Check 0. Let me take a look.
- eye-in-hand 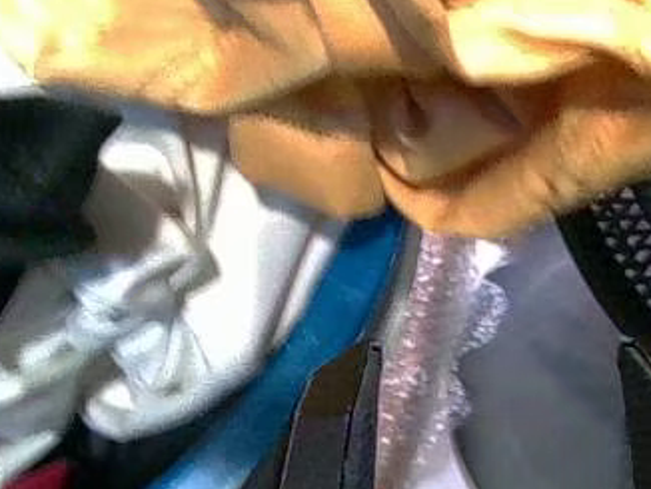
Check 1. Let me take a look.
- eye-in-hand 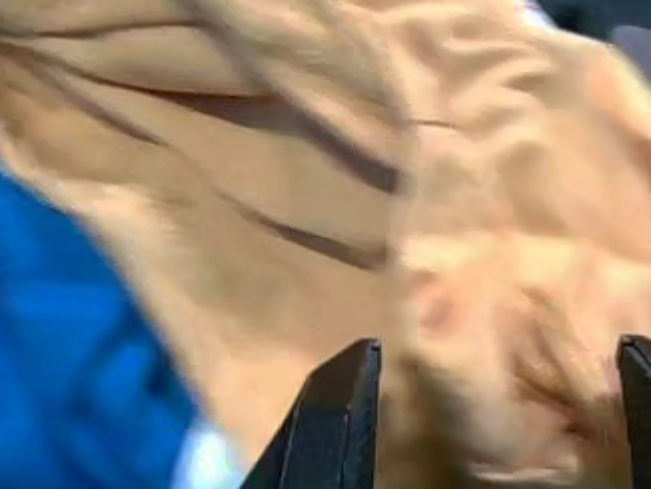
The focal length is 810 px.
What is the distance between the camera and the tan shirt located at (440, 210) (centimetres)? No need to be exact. 13 centimeters
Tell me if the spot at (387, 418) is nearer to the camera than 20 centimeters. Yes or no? yes
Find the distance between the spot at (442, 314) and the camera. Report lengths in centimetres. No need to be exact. 12 centimeters
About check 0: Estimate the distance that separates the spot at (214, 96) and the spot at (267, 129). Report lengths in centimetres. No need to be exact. 1 centimeter
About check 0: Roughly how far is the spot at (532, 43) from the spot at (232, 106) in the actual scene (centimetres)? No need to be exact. 6 centimeters
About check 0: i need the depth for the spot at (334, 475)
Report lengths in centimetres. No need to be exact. 8 centimeters
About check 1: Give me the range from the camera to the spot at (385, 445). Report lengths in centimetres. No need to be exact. 14 centimeters
